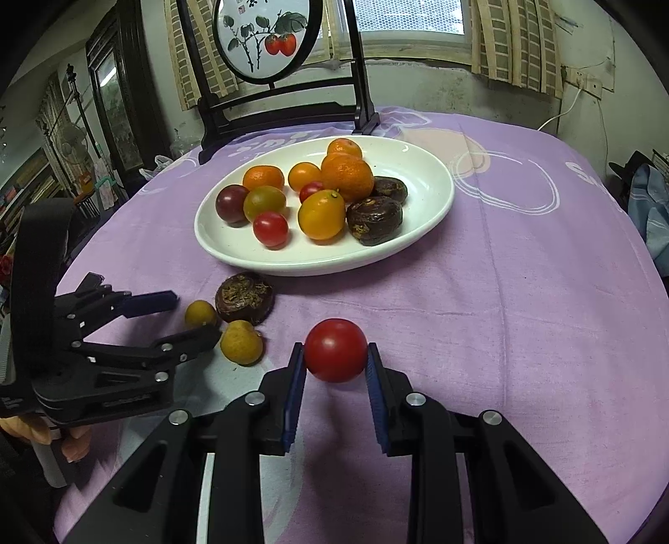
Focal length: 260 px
Could you work out the distance between the dark brown fruit at pixel (375,218) and the red tomato at pixel (335,346)? Use centimeters. approx 11.2 centimetres
Does the red tomato at pixel (335,346) measure less than 1 centimetre from side to side? Yes or no? no
If you measured from the camera, would the yellow fruit at pixel (240,344) or the red tomato at pixel (335,346) be closer? Pretty sure it's the red tomato.
